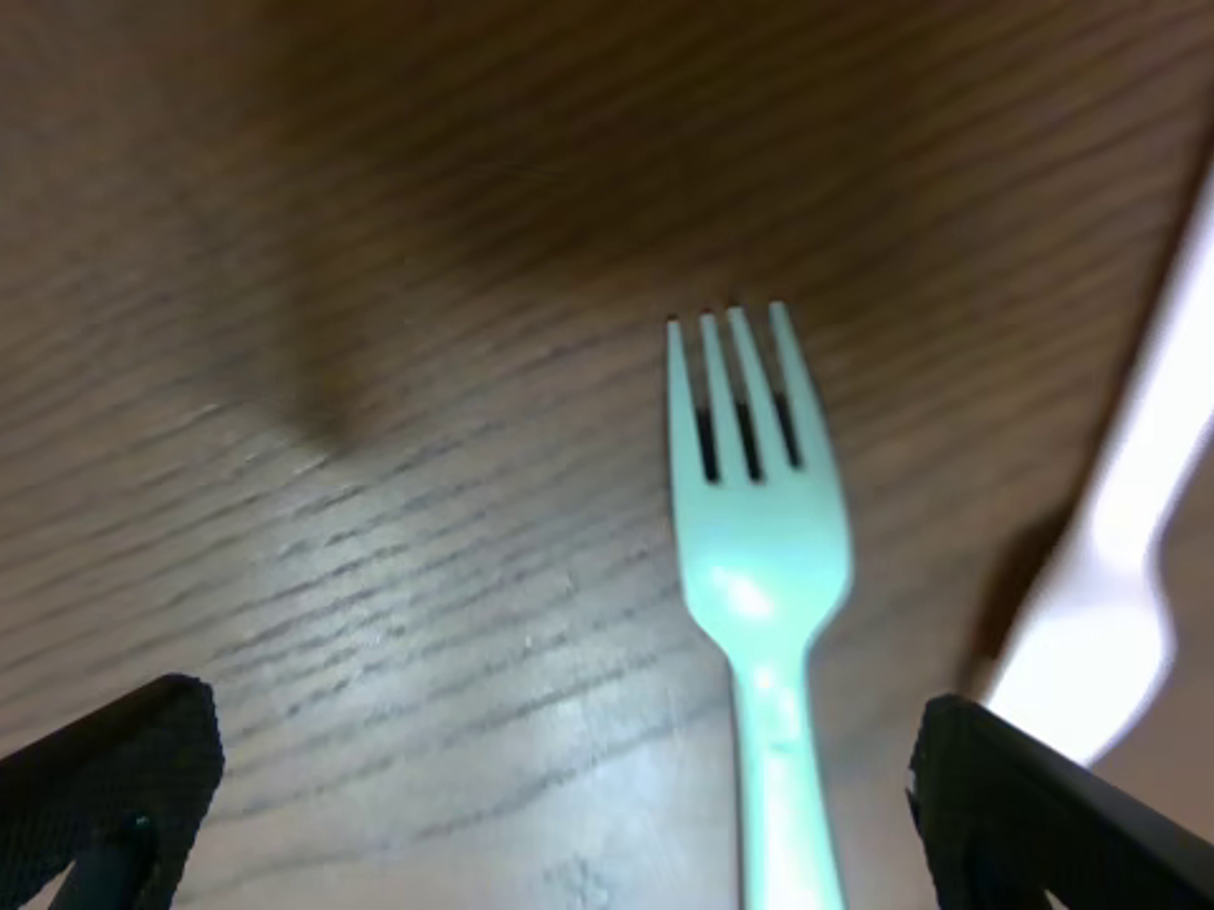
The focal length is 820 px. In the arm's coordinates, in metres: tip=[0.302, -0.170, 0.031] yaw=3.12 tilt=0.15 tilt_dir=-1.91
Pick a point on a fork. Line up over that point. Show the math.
Fork: at (760, 519)
Spot straight below the gripper: (547, 591)
Offset right in the picture ≈ 0.033 m
Offset up in the picture ≈ 0.015 m
Picture right, in the arm's axes = (cos(yaw), sin(yaw)) = (cos(3.12), sin(3.12)) = (-1.000, 0.022)
Picture up, in the arm's axes = (-sin(yaw), cos(yaw)) = (-0.022, -1.000)
Move = offset right × picture right + offset up × picture up = 0.033 × (-1.000, 0.022) + 0.015 × (-0.022, -1.000) = (-0.033, -0.014) m
Goal = tip + move = (0.302, -0.170) + (-0.033, -0.014) = (0.269, -0.184) m
Length of the move = √((-0.033)² + (-0.014)²) = 0.036 m
Lined up before the move (within 0.02 m)? 0.036 ≥ 0.02, so no
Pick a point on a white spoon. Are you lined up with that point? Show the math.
White spoon: at (1086, 658)
Spot straight below the gripper: (547, 591)
Offset right in the picture ≈ 0.090 m
Offset up in the picture ≈ -0.011 m
Picture right, in the arm's axes = (cos(yaw), sin(yaw)) = (cos(3.12), sin(3.12)) = (-1.000, 0.022)
Picture up, in the arm's axes = (-sin(yaw), cos(yaw)) = (-0.022, -1.000)
Move = offset right × picture right + offset up × picture up = 0.090 × (-1.000, 0.022) + (-0.011) × (-0.022, -1.000) = (-0.090, 0.013) m
Goal = tip + move = (0.302, -0.170) + (-0.090, 0.013) = (0.212, -0.157) m
Length of the move = √((-0.090)² + 0.013²) = 0.091 m
Lined up (within 0.02 m)? 0.091 ≥ 0.02, so no
